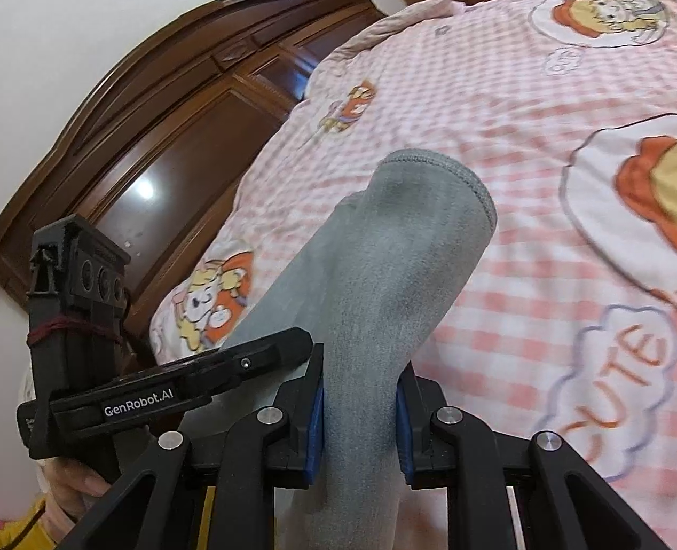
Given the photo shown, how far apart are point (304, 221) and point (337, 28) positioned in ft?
3.823

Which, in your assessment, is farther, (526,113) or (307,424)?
(526,113)

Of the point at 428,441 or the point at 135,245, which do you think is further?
the point at 135,245

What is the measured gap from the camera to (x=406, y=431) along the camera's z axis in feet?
0.260

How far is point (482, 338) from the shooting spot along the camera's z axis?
220mm

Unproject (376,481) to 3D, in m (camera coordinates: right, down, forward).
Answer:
(0.011, 0.067, 0.091)

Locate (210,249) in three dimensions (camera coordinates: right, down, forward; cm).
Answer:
(-30.2, -5.9, 73.2)

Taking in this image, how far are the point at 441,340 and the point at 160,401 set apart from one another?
7.86 inches

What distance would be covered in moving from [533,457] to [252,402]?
13.8 cm

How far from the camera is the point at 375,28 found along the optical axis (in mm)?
925

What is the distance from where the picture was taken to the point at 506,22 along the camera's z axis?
0.540m

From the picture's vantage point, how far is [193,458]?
6.6cm

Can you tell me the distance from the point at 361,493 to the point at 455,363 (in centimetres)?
15.2

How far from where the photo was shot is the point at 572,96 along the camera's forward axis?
32.1cm

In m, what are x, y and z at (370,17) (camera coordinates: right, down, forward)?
(0.131, -1.276, 1.266)

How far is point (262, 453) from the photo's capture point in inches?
2.67

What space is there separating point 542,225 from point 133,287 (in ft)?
2.572

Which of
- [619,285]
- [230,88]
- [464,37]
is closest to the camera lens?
[619,285]

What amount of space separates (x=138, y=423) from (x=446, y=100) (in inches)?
25.80

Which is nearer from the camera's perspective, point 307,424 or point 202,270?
point 307,424

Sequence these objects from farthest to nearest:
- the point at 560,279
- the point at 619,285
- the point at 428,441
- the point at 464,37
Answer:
1. the point at 464,37
2. the point at 560,279
3. the point at 619,285
4. the point at 428,441

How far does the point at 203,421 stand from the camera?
156 mm

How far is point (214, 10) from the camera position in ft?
2.711
